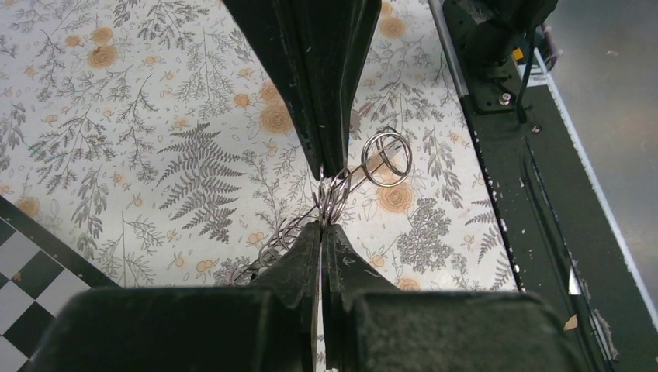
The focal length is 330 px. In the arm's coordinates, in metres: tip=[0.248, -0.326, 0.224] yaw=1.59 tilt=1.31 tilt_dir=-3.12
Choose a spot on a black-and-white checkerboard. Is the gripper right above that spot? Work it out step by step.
Black-and-white checkerboard: at (46, 274)
Going straight down, the gripper lands at: (328, 293)
Offset right in the image ≈ -0.274 m
Offset up in the image ≈ 0.012 m
Image right, in the arm's axes = (cos(yaw), sin(yaw)) = (cos(1.59), sin(1.59)) = (-0.019, 1.000)
Image up, in the arm's axes = (-sin(yaw), cos(yaw)) = (-1.000, -0.019)
Move = offset right × image right + offset up × image up = -0.274 × (-0.019, 1.000) + 0.012 × (-1.000, -0.019) = (-0.007, -0.274) m
Goal = tip + move = (0.248, -0.326) + (-0.007, -0.274) = (0.241, -0.600) m
Distance to move = √((-0.007)² + (-0.274)²) = 0.274 m
Lined up (within 0.02 m)? 0.274 ≥ 0.02, so no
